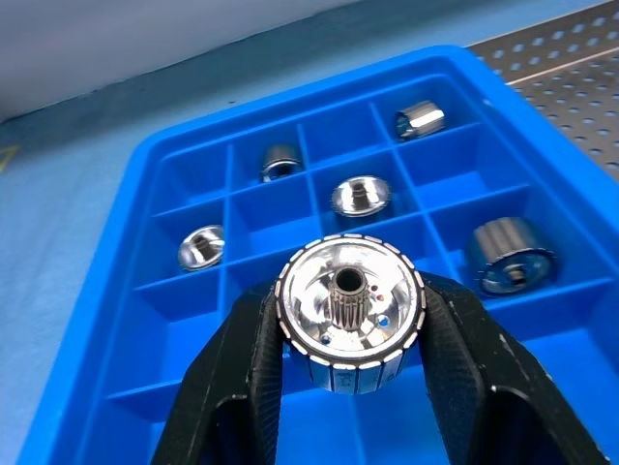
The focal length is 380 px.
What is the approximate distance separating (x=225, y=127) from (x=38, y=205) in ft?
0.801

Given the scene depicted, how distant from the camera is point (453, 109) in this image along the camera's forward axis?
0.782 feet

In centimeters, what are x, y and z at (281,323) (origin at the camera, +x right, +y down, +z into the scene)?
(-0.7, 2.1, 9.0)

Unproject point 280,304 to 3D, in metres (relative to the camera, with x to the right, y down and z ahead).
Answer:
(-0.007, 0.017, 0.093)

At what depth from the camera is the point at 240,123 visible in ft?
0.846

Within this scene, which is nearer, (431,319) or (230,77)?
(431,319)

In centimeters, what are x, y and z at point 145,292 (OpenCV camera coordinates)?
(-8.4, 2.9, 19.4)

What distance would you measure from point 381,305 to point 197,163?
0.684 feet

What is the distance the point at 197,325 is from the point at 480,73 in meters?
0.217

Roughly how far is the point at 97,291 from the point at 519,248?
0.190 meters

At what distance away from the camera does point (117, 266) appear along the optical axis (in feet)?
0.618

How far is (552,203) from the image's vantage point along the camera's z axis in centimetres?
16.5

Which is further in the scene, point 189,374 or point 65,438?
point 65,438

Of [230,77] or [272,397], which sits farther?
[230,77]

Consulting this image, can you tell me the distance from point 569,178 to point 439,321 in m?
0.118

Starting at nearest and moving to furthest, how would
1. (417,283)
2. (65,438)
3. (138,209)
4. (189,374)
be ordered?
(189,374) → (417,283) → (65,438) → (138,209)

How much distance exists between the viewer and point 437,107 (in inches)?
9.66

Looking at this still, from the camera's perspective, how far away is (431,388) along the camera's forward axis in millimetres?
86

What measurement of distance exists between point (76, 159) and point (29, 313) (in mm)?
203

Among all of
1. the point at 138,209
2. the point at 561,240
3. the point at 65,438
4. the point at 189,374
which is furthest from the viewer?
the point at 138,209

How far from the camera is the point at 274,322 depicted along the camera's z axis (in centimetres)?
8.7

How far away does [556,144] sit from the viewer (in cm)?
17.0

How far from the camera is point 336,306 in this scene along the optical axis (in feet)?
0.295
